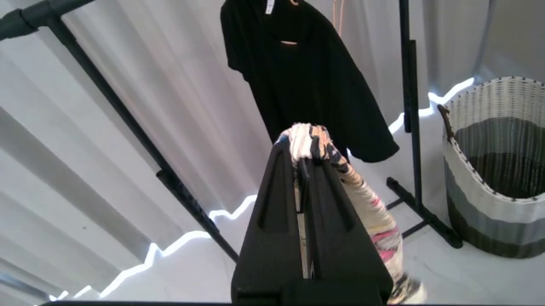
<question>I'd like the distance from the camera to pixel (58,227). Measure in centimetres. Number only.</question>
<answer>110.5</answer>
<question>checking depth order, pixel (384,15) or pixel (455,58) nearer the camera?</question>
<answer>pixel (384,15)</answer>
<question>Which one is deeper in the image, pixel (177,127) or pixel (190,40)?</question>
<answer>pixel (177,127)</answer>
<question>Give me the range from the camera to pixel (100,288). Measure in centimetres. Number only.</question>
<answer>132.1</answer>
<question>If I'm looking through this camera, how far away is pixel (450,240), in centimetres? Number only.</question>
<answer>102.9</answer>
